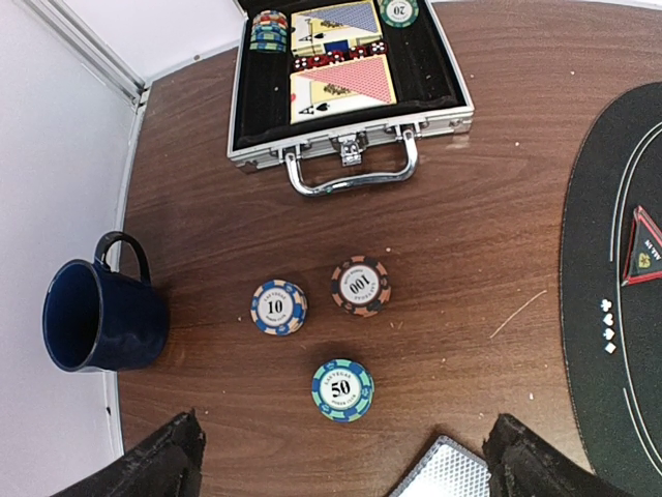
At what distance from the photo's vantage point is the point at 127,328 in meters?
0.229

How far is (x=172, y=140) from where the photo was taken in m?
0.346

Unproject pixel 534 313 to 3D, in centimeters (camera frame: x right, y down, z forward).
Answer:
(14.0, 3.9, 22.3)

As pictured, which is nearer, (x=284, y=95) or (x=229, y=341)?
(x=229, y=341)

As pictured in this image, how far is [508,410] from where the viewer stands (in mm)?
210

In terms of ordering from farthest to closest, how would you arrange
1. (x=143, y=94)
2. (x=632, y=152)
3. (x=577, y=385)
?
(x=143, y=94) → (x=632, y=152) → (x=577, y=385)

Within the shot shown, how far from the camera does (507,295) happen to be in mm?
231

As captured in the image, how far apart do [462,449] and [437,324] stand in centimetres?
9.1

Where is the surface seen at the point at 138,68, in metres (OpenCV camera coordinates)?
(-0.298, -0.280, 0.404)

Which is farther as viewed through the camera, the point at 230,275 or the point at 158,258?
the point at 158,258

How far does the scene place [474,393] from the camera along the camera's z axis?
0.219 m

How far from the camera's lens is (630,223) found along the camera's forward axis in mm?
217

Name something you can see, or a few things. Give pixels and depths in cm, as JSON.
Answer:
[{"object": "blue mug", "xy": [102, 316], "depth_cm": 20.5}, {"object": "round black mat", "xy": [609, 238], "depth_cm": 21.9}, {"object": "card deck", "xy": [347, 89], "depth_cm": 27.6}, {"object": "open metal case", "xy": [300, 147], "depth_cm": 26.9}]

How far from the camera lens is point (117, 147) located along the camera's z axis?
0.406 m

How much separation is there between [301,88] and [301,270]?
0.164 m

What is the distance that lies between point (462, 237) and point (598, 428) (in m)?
0.182

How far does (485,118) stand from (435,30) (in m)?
0.101

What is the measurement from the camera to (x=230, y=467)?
24.1 centimetres
